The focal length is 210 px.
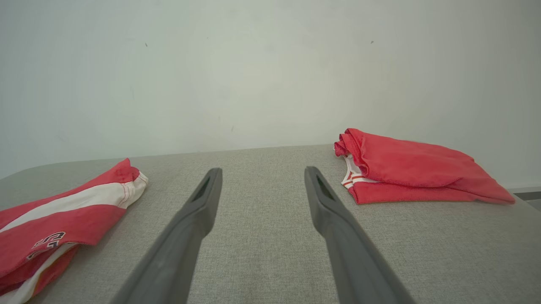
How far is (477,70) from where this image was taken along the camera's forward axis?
0.510 meters

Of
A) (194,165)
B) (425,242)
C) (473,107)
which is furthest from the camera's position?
(473,107)

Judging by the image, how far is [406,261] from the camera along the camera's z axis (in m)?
0.199

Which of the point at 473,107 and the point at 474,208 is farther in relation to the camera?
the point at 473,107

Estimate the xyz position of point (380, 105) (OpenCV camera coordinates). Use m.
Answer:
(0.300, -0.171, 0.561)

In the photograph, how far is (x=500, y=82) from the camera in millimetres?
518

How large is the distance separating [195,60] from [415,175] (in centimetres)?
55.0

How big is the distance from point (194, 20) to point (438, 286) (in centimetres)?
65.2

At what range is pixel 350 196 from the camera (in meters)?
0.285

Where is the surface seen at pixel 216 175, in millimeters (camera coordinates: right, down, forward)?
(-27, 4, 103)

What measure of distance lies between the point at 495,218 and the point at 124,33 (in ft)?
2.650

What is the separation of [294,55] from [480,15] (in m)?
0.455

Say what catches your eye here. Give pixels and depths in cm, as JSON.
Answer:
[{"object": "folded red garment", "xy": [414, 169], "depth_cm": 28.9}]

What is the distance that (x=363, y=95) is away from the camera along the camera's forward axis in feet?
1.811

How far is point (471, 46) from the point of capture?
1.597 ft

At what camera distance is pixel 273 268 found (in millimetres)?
204

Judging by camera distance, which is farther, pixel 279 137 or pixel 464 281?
pixel 279 137

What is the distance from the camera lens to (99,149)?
0.657 m
